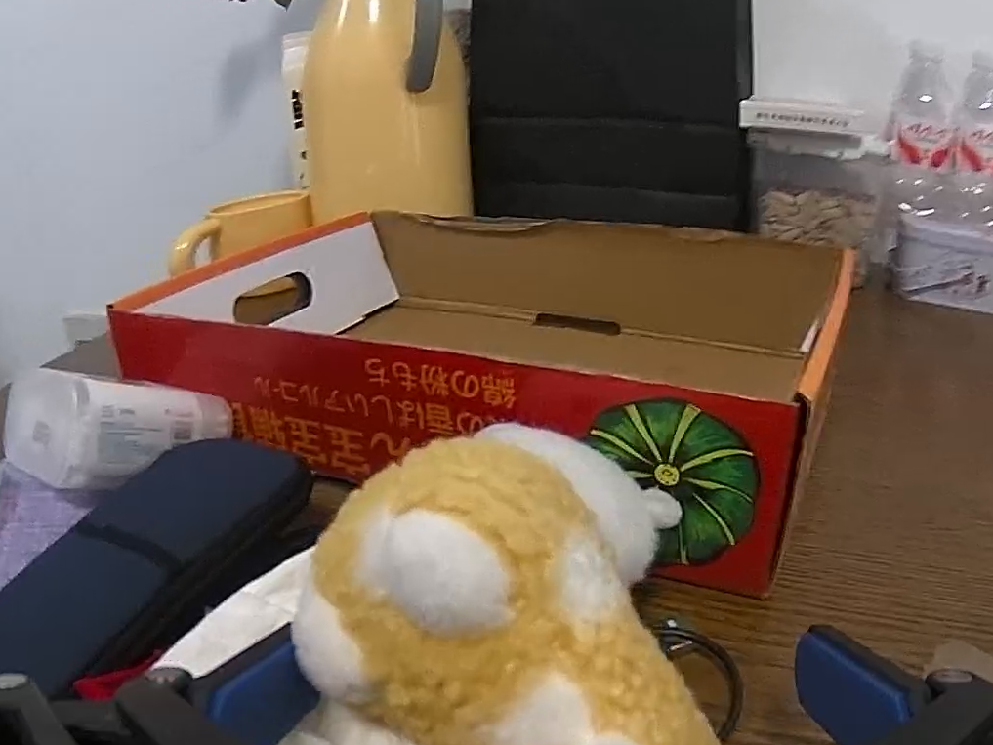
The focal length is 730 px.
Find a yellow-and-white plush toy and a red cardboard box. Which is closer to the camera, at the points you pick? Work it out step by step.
Yellow-and-white plush toy: pixel (470, 624), depth ~ 12.0 cm
Red cardboard box: pixel (682, 351), depth ~ 42.7 cm
Depths: 12.0 < 42.7
Answer: yellow-and-white plush toy
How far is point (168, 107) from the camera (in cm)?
87.2
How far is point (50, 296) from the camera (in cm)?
115.5
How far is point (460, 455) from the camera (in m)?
0.14
